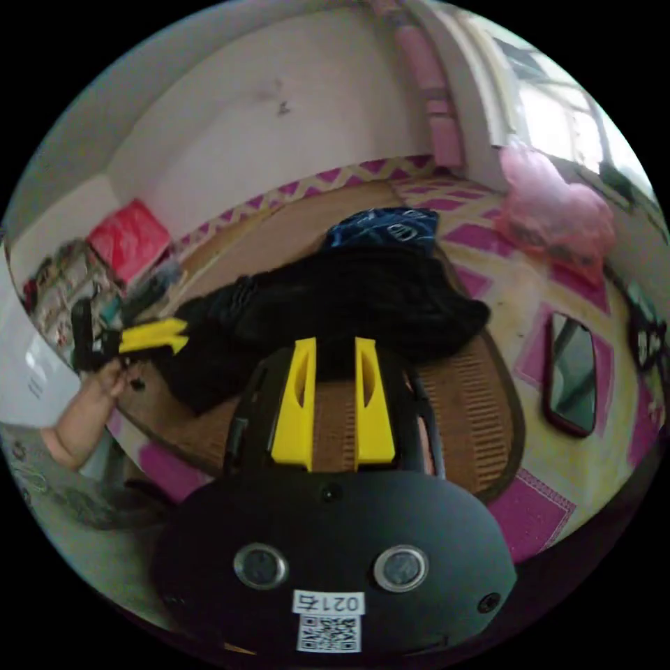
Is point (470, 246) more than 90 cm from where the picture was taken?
no
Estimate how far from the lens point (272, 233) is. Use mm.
Looks like 1045 mm.
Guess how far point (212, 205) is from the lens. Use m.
It's roughly 2.106 m from the lens.
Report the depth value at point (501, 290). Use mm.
I'd estimate 336 mm.
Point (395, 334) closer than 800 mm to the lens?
yes
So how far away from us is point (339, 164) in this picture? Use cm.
I'd say 165.7 cm.
